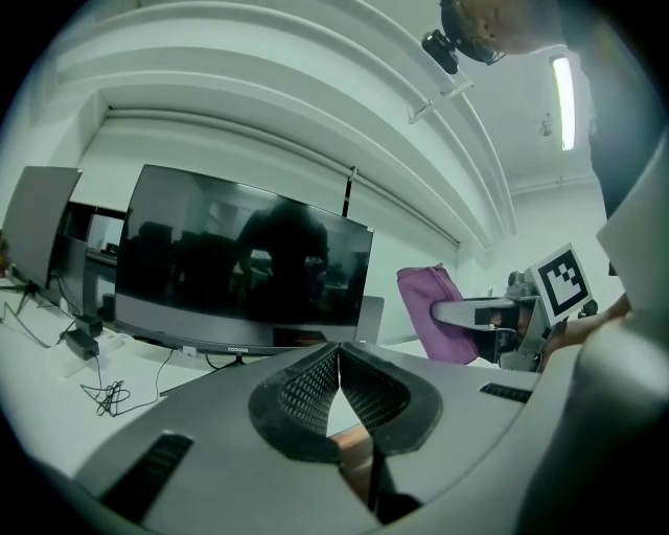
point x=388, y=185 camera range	1027 millimeters
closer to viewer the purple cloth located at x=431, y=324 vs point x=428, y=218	the purple cloth located at x=431, y=324
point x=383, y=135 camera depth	790 millimeters
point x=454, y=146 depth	755 millimeters
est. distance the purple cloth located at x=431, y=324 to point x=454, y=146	1246 millimeters
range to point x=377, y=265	1054 millimeters
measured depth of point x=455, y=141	700 millimeters
